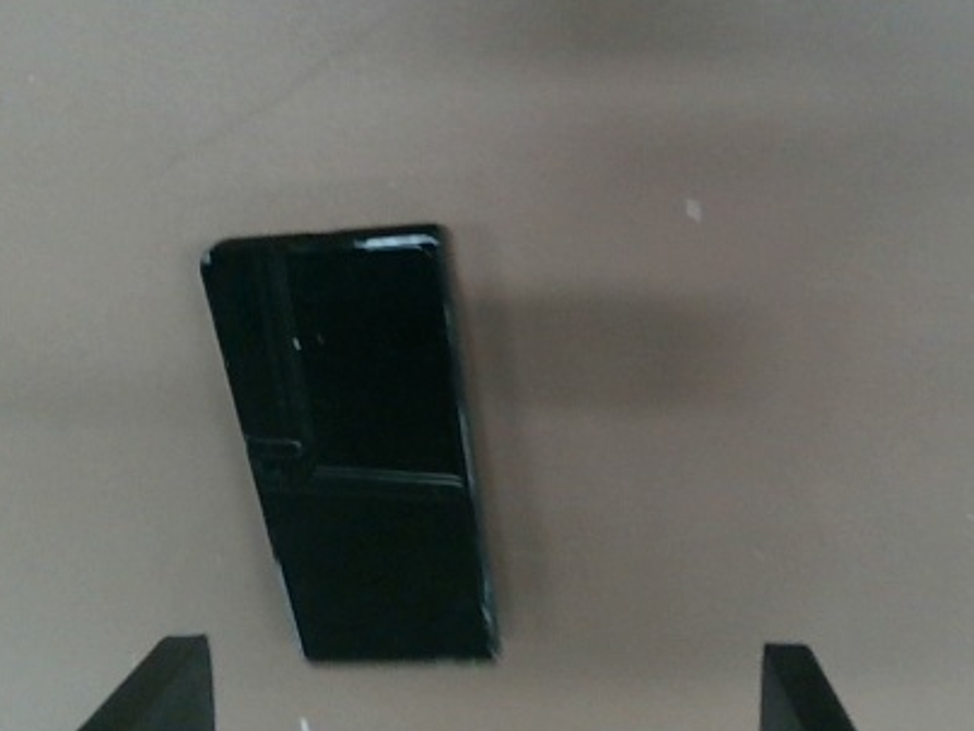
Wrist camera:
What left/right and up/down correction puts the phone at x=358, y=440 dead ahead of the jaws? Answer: Left by 5.1 centimeters, up by 0.8 centimeters
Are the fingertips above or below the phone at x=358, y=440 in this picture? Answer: Below
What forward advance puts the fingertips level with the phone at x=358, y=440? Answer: 13.3 centimeters
